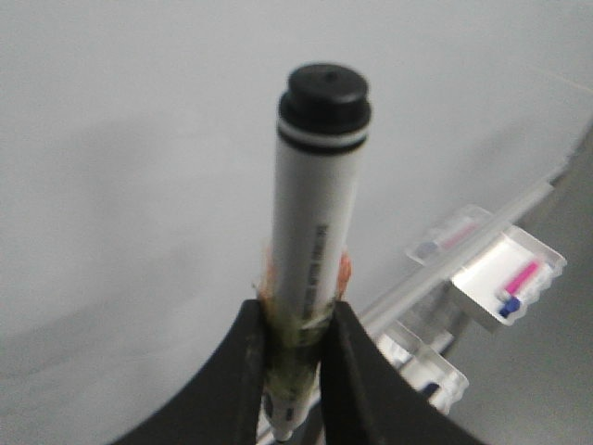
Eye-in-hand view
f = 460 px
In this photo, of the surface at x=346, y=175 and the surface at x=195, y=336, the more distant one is the surface at x=195, y=336.
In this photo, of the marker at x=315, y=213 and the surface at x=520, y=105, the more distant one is the surface at x=520, y=105.
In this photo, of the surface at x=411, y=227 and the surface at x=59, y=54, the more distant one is the surface at x=411, y=227.
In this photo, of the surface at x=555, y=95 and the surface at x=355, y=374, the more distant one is the surface at x=555, y=95.
